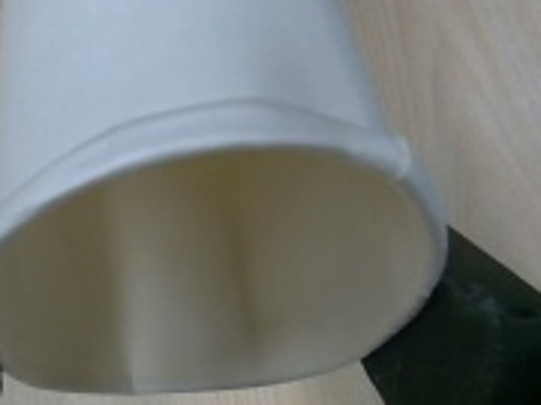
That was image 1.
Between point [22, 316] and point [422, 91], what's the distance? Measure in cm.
Approximately 18.5 centimetres.

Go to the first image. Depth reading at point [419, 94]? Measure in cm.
23.2 centimetres or so.

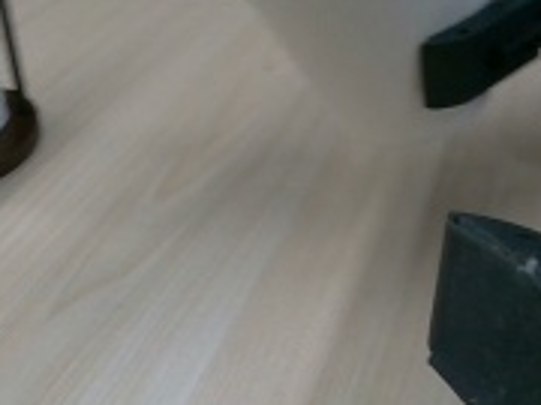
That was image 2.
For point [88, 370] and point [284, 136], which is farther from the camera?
My answer is point [284, 136].

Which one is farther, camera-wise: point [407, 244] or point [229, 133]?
My answer is point [229, 133].

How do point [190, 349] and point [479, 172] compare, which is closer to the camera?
That would be point [190, 349].

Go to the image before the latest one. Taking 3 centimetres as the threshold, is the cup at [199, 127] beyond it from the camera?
Yes.

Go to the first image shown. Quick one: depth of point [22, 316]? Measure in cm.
7.1 centimetres from the camera.

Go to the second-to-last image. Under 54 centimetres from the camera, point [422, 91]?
Yes.

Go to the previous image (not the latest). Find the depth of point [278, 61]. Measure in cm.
That's 6.3 centimetres.

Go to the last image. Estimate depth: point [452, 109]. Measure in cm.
Around 22.4 centimetres.

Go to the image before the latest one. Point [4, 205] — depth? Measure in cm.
Roughly 6.1 centimetres from the viewpoint.

